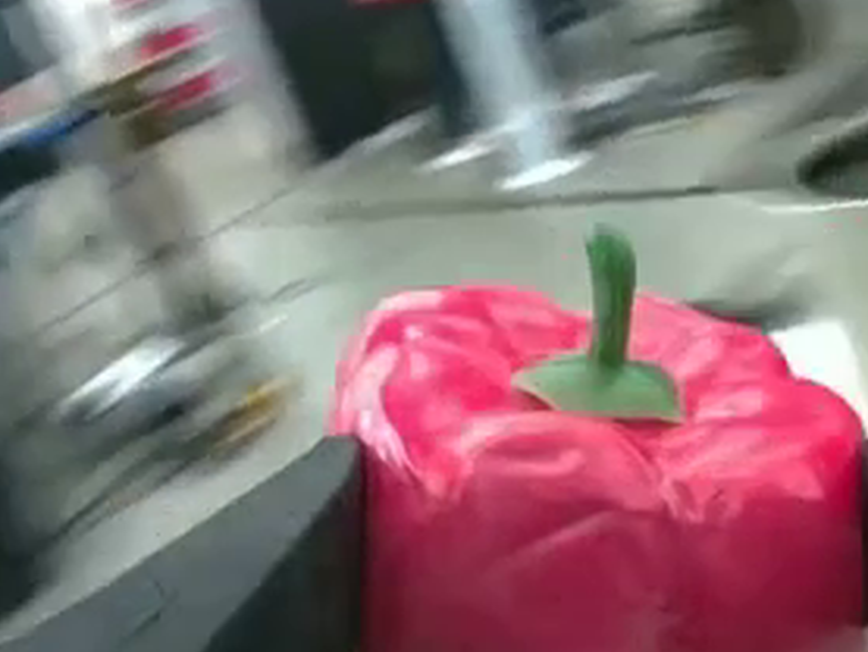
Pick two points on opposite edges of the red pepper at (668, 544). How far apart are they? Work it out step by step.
True size: about 4.9 cm
Edges: (368, 554), (863, 539)
Apparent size = sqrt((863 - 368)^2 + (554 - 539)^2) = 495 px
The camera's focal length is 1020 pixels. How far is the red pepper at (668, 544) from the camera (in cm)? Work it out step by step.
Distance from the camera = focal length * true size / apparent size = 1020 * 4.9 / 495 = 10.1 cm
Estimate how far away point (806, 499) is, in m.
0.099
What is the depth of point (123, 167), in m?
3.342
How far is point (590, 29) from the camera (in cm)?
426.2
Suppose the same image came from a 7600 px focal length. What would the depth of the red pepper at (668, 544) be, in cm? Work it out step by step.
Distance from the camera = focal length * true size / apparent size = 7600 * 4.9 / 495 = 75.2 cm
